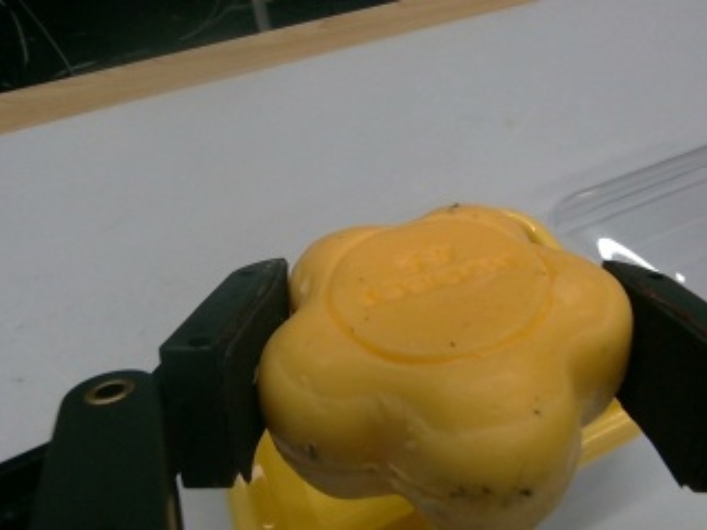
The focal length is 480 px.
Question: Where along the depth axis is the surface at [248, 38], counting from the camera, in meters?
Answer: Looks like 0.357 m.

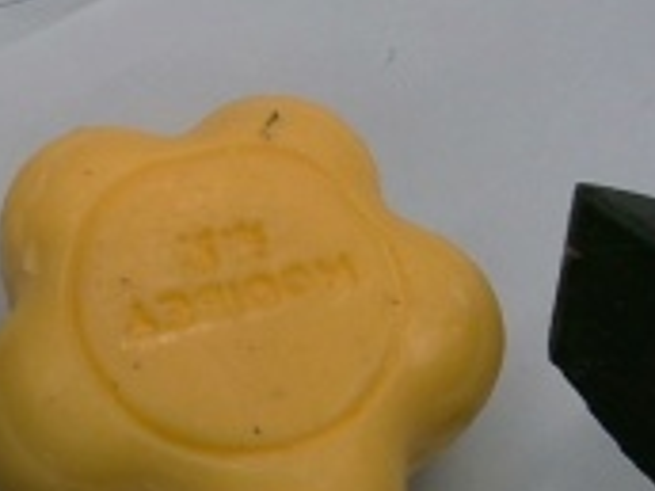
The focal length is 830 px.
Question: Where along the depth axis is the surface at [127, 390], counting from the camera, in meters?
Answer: Looks like 0.086 m.

